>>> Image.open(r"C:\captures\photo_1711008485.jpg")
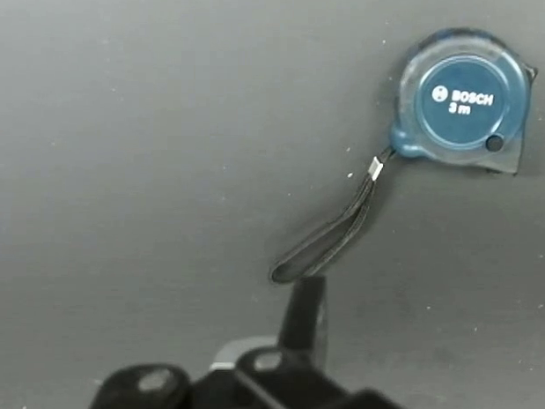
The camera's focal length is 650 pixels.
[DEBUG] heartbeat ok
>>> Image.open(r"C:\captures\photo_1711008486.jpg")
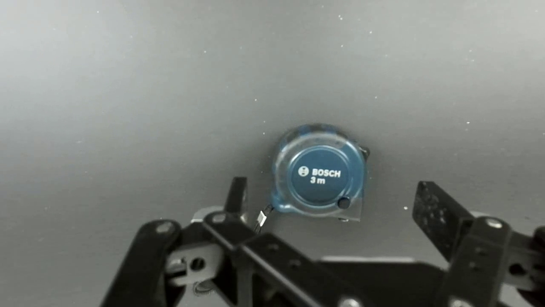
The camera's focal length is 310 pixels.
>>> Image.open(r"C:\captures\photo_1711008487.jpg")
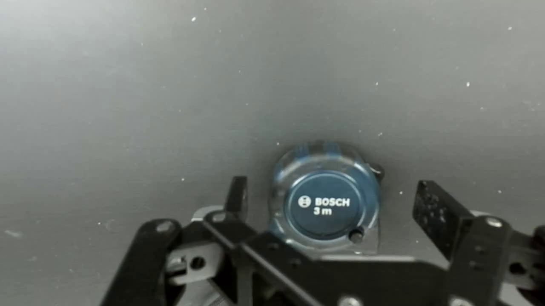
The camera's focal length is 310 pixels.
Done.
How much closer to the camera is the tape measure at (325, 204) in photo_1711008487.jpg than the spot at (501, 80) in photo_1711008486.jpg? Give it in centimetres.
5.2
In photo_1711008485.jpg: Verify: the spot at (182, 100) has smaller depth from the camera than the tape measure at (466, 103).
no
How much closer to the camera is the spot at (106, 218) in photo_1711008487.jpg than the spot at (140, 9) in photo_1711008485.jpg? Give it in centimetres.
11.7
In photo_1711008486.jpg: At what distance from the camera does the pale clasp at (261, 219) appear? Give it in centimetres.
22.4
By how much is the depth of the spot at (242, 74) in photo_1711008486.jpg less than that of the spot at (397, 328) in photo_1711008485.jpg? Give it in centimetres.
13.4
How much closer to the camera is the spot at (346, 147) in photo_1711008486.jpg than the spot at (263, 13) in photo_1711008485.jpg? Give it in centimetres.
12.3
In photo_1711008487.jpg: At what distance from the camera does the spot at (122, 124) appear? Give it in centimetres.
19.2
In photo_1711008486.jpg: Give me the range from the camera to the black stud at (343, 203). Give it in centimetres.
19.8
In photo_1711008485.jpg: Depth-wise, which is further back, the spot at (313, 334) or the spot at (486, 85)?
spot at (486, 85)
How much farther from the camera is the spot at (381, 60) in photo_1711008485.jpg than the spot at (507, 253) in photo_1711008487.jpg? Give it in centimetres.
21.8
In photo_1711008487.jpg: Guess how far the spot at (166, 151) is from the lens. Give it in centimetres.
19.5
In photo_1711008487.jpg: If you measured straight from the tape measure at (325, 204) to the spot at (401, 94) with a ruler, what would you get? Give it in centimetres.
7.7
